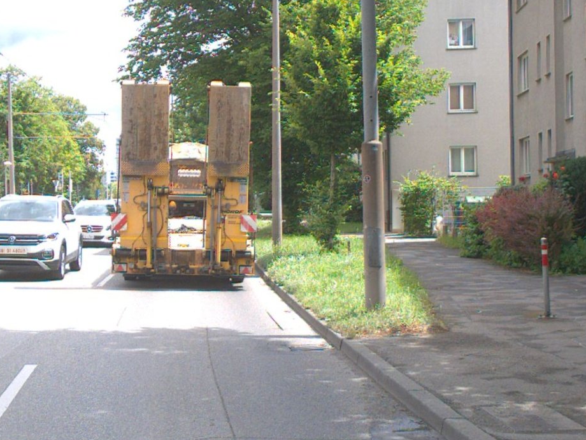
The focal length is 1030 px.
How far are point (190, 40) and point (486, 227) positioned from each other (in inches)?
691

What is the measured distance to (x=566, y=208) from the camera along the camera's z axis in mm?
21611

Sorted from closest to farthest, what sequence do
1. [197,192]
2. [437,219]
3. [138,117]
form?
[138,117]
[197,192]
[437,219]

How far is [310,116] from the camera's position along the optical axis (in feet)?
74.8

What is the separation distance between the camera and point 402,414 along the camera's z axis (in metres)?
7.72

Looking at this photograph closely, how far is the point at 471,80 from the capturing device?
4514 centimetres

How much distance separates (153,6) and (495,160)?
1592 cm

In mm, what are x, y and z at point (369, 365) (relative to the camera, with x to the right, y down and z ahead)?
(709, 1287, 9765)

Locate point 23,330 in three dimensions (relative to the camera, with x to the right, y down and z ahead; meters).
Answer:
(-3.12, 1.22, 11.68)

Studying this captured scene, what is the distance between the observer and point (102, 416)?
7.26 m

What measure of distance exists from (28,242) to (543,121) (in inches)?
709

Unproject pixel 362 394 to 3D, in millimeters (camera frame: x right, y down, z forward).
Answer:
(559, 1352, 8516)

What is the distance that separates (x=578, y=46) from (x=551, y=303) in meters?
15.1

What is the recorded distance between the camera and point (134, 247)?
1748cm

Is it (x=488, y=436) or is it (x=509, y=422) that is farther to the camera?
(x=509, y=422)

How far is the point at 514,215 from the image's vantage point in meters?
20.5

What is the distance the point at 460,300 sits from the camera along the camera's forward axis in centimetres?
1462

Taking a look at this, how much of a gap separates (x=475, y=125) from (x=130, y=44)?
49.5 feet

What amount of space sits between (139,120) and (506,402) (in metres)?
10.8

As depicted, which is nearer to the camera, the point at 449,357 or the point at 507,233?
the point at 449,357

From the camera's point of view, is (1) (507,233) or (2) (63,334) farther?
(1) (507,233)

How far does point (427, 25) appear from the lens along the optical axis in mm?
45141

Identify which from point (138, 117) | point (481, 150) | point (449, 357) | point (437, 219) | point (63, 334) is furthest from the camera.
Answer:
point (481, 150)
